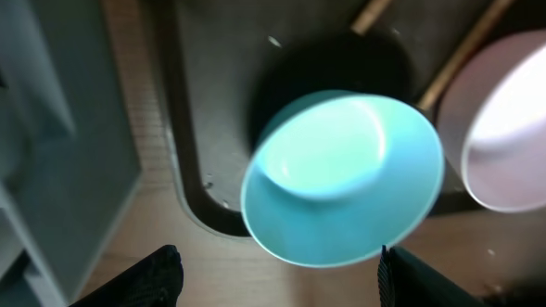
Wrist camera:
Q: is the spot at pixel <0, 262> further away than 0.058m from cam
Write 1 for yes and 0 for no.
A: 1
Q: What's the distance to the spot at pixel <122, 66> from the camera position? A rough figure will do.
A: About 0.17m.
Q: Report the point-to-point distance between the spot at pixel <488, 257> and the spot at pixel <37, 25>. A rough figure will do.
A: About 0.40m.
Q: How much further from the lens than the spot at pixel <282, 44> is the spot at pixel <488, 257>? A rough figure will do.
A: About 0.13m.
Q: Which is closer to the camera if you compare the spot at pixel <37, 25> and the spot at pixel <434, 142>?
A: The spot at pixel <37, 25>.
